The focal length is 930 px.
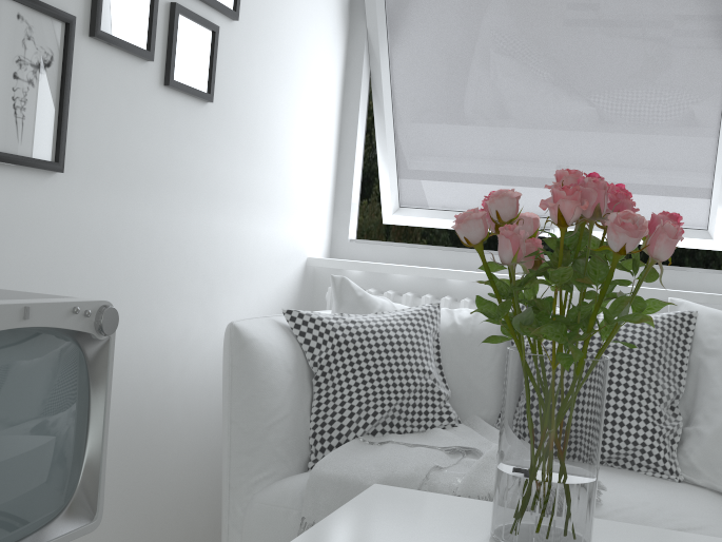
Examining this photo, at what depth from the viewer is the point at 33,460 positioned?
1284mm

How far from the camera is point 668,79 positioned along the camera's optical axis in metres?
3.11

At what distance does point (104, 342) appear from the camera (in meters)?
1.41

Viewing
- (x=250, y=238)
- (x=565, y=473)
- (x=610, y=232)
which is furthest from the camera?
(x=250, y=238)

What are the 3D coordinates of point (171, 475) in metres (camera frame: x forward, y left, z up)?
(2.42, 0.49, -0.53)

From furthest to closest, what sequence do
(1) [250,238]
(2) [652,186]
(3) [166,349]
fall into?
1. (2) [652,186]
2. (1) [250,238]
3. (3) [166,349]

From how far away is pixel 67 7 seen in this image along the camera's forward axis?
1.88 m

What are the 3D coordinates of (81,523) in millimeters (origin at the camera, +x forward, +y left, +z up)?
(1392, 411, -372)

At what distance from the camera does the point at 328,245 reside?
3.35 meters

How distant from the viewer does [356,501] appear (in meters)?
1.65

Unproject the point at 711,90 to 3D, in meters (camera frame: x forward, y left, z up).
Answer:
(3.08, -1.17, 0.60)

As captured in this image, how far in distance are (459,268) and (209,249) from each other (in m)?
1.02

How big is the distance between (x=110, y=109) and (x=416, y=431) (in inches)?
43.5

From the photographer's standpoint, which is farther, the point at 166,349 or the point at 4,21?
the point at 166,349

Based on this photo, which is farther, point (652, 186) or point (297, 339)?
point (652, 186)

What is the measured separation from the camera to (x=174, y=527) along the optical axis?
246 cm

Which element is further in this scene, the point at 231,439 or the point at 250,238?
the point at 250,238

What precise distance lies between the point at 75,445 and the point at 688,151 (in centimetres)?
249

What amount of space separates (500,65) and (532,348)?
1.98 m

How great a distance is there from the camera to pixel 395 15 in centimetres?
331

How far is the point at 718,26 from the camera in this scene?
9.76 feet

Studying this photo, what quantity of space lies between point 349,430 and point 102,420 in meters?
1.00

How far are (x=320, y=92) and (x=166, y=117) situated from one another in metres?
0.99
